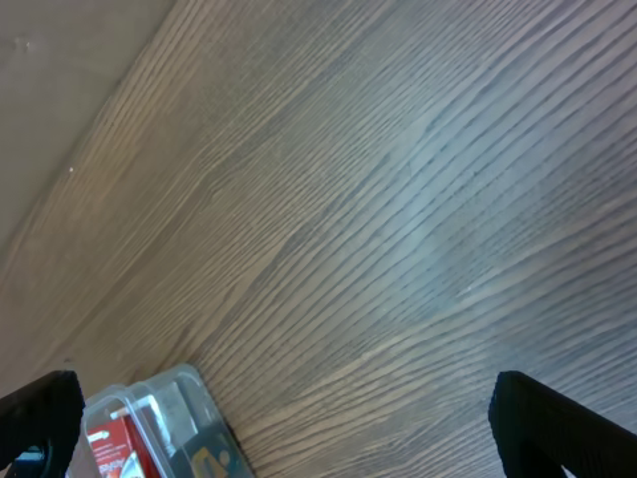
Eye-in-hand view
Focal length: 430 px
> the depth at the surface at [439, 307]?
34.7 centimeters
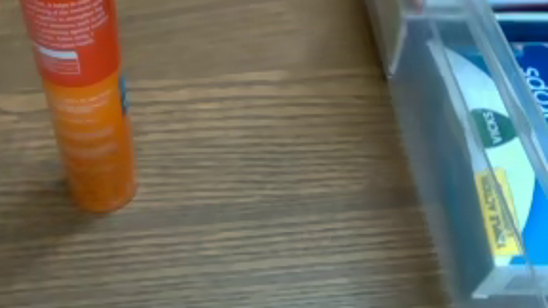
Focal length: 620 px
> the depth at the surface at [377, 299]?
23.7 centimeters
